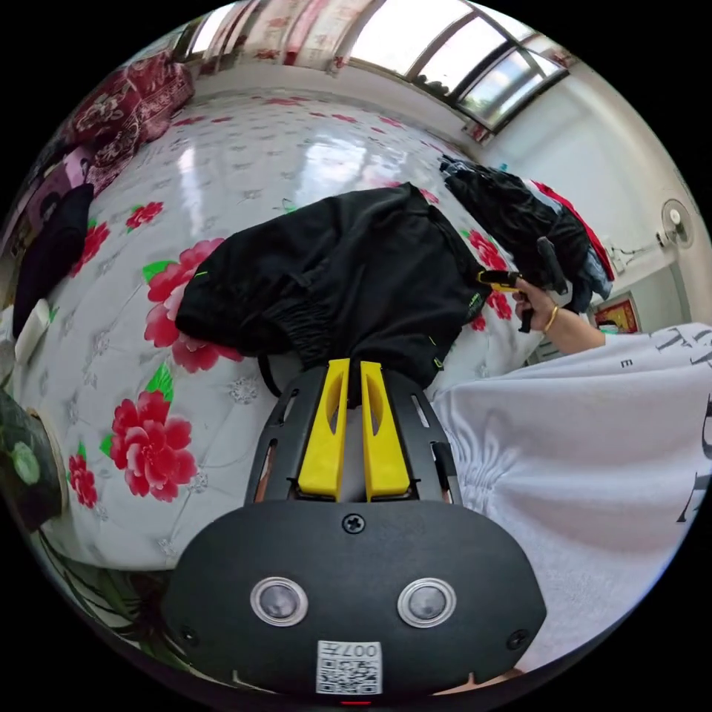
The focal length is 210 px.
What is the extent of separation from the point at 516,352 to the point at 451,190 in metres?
0.656

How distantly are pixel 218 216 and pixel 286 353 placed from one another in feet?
0.867

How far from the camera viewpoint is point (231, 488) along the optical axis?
0.169 meters

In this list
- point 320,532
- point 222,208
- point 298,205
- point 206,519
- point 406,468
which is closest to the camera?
point 320,532

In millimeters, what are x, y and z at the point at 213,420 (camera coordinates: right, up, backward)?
(-153, -63, -185)

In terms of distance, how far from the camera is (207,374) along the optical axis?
0.195m

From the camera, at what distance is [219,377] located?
200mm

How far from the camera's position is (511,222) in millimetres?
547

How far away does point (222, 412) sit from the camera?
0.192 m

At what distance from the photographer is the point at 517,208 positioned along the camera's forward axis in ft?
1.686

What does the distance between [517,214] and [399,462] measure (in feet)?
3.095

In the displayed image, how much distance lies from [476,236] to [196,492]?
0.861 metres

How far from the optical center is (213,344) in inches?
8.09

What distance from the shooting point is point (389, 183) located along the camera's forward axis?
0.446 meters

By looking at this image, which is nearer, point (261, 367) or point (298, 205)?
point (261, 367)

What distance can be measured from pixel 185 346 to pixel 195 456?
123 millimetres

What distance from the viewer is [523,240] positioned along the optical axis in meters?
0.541

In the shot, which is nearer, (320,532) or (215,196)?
(320,532)

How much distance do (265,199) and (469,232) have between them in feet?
1.921

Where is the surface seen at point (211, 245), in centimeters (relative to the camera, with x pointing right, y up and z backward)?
(-20.9, 16.7, -22.8)

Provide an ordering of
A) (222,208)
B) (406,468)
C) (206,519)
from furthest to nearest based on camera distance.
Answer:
1. (222,208)
2. (206,519)
3. (406,468)

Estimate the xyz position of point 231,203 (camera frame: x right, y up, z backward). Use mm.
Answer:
(-215, 270, -256)

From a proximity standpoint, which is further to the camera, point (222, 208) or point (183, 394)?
point (222, 208)
